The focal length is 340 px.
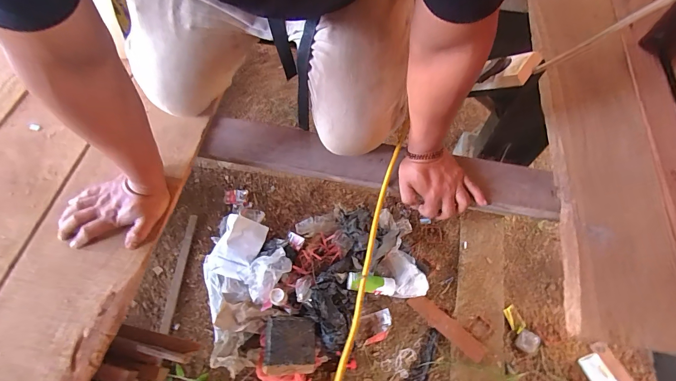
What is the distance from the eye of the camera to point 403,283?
4.317ft

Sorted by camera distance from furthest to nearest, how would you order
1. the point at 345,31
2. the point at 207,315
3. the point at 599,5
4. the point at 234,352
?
the point at 207,315
the point at 234,352
the point at 599,5
the point at 345,31

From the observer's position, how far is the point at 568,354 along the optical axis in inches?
48.51

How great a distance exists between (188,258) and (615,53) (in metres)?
1.480

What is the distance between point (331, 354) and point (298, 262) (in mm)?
355

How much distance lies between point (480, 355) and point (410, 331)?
25.7 centimetres

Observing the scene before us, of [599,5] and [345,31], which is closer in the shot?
[345,31]

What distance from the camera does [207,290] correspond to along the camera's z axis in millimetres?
1311

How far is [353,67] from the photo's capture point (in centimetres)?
48.7

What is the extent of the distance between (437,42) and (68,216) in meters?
0.575

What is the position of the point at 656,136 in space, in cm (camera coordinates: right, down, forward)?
(57.7, -9.7, 61.6)

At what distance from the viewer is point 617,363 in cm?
119.2

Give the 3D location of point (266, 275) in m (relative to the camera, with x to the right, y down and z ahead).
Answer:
(-0.268, 0.318, 1.280)

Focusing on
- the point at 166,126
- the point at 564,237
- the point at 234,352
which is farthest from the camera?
the point at 234,352

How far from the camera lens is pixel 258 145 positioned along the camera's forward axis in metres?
0.634

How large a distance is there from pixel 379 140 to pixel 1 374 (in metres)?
0.621

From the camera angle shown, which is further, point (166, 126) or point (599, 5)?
point (599, 5)

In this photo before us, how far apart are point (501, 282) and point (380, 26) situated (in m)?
1.216

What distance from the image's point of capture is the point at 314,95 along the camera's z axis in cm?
55.5

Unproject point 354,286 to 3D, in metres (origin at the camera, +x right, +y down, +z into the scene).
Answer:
(0.065, 0.365, 1.297)

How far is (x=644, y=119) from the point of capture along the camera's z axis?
0.634m

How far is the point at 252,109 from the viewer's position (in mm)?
1738

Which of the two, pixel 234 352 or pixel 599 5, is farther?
pixel 234 352
